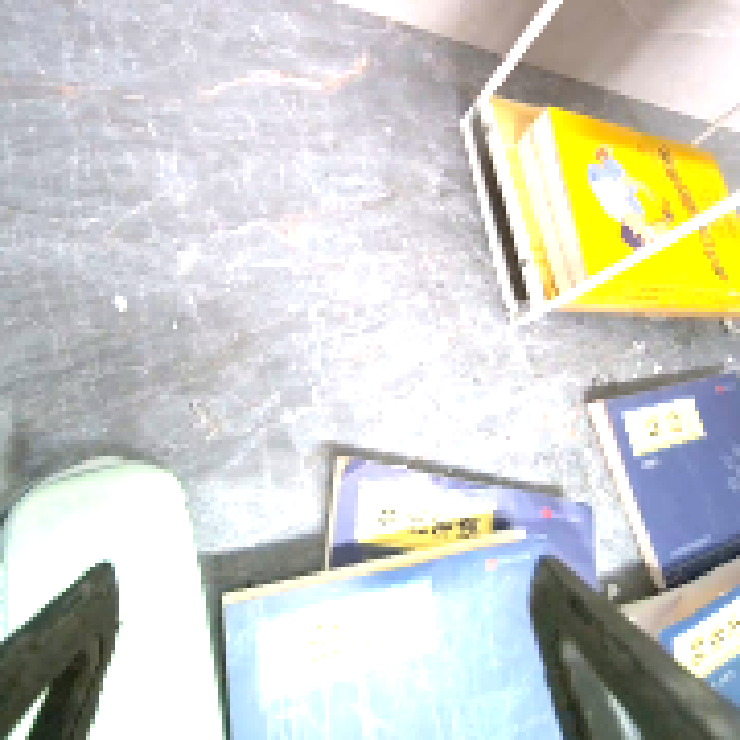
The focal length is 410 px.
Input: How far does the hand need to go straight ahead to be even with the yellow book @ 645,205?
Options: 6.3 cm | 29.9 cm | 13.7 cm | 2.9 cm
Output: 29.9 cm
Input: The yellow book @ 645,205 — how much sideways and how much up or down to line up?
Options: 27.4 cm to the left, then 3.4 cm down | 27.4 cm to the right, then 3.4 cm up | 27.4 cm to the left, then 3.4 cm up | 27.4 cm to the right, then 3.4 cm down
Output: 27.4 cm to the right, then 3.4 cm up
